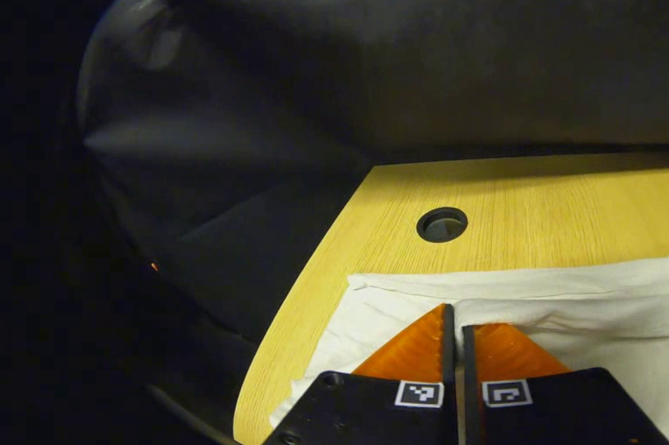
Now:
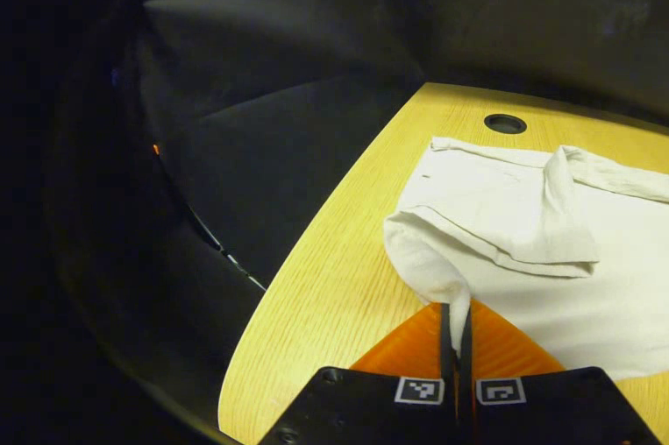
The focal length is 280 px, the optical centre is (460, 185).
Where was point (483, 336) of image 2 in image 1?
on the gripper
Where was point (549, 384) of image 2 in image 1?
on the gripper
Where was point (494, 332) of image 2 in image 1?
on the gripper
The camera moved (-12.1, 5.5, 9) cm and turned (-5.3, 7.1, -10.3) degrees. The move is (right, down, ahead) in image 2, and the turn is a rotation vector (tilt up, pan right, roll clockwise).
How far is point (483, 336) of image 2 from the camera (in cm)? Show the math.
Same point in image 1: it moves with the camera, so can't triangulate
Estimated depth: about 9.7 cm
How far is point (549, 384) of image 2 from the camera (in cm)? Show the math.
Same point in image 1: it moves with the camera, so can't triangulate
Estimated depth: about 5.9 cm
